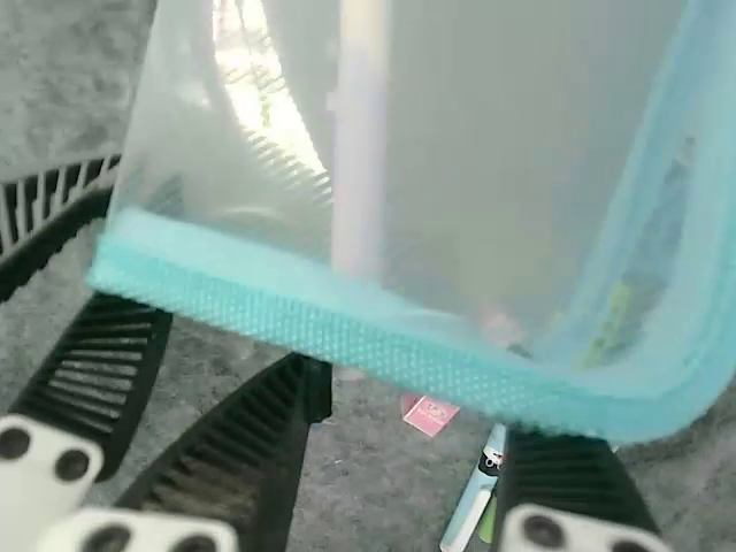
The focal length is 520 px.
what's the real distance the point at (275,90) to the point at (537,94)
Measure in millimeters.
=> Around 87 mm.
Depth to the eraser at pixel (431,416), please. Measure in millimeters.
=> Around 210 mm.
the camera and the pen at pixel (472,505) more than 320 mm apart? Answer yes or no.
=> No.
Range to the point at (612,102) (millimeters)?
=> Around 171 mm.
Say how much deeper the point at (537,94) sits than the point at (225,468). Measure in millimeters.
=> Around 84 mm.
Which is farther away in this picture, the point at (429,155) or the point at (680,447)?
=> The point at (680,447).
How far would I have to move to get from the pen at pixel (472,505) to the eraser at pixel (431,416) in a straight line (millimeters)?
=> Around 58 mm.
How far is the point at (275,90) from where the picture was taken (millimeters)?
=> Around 178 mm.
